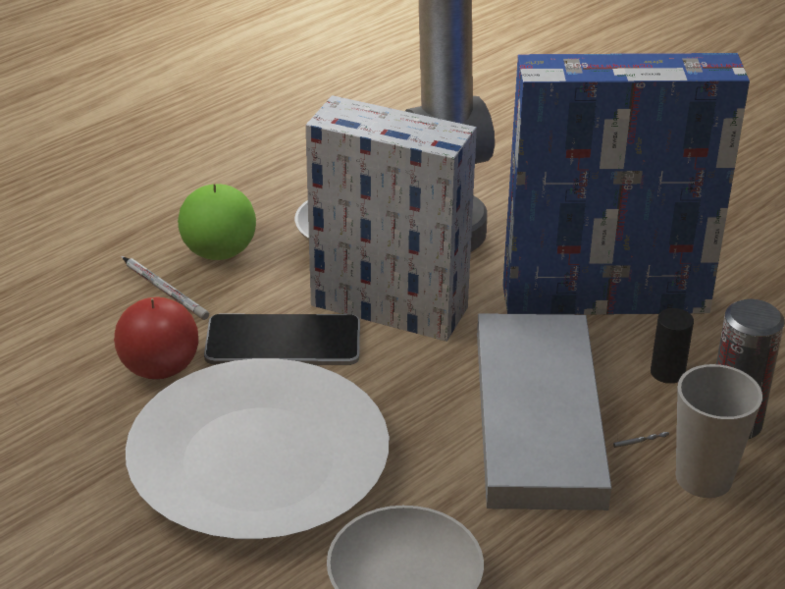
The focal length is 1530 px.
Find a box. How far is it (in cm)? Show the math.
Pixel: (620, 181)
Opposite edges: (510, 176), (730, 190)
Size in pixels = √((730 − 510)² + (190 − 176)²) = 220 px
True size ≈ 21.7 cm
Depth = focal length × true size / size in pixels = 1530 × 21.7 / 220 = 150.9 cm
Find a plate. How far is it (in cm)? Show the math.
Pixel: (257, 448)
Opposite edges: (126, 448), (388, 448)
Size in pixels = 388 − 126 = 262 px
True size ≈ 24.0 cm
Depth = focal length × true size / size in pixels = 1530 × 24.0 / 262 = 140.2 cm
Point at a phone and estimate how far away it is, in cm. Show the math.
Pixel: (284, 338)
Opposite edges: (206, 339), (359, 339)
Size in pixels = 359 − 206 = 153 px
True size ≈ 15.5 cm
Depth = focal length × true size / size in pixels = 1530 × 15.5 / 153 = 155.0 cm
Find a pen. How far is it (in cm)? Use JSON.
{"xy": [166, 288], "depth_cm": 161.1}
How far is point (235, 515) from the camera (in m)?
1.350
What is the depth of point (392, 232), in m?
1.504
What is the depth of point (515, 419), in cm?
142.2
